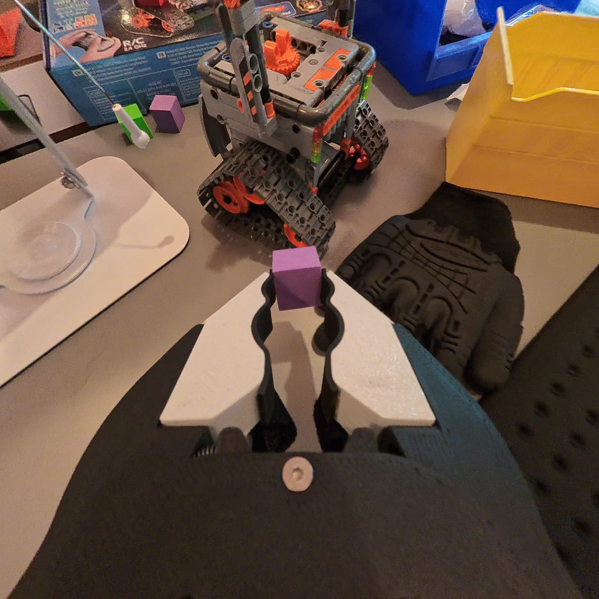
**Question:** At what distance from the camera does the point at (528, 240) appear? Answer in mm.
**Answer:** 252

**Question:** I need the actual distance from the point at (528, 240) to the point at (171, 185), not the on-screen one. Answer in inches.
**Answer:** 14.8

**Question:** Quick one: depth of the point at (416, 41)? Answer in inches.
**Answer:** 11.3

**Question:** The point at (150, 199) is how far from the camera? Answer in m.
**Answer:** 0.264

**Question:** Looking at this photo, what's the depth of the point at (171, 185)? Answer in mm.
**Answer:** 275

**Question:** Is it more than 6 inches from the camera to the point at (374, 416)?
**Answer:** No.

